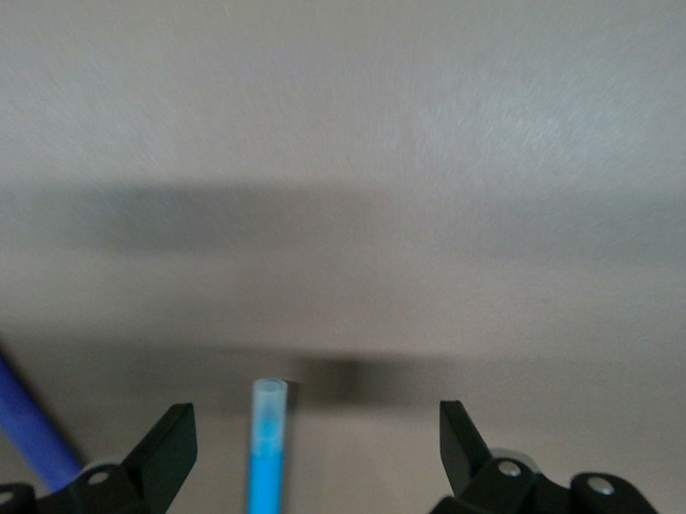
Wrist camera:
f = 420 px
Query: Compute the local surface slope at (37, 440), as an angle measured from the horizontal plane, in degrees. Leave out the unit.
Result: 25
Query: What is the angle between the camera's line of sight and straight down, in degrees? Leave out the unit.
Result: 12
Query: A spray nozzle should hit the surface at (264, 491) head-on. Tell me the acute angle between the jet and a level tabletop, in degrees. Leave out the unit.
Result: 83
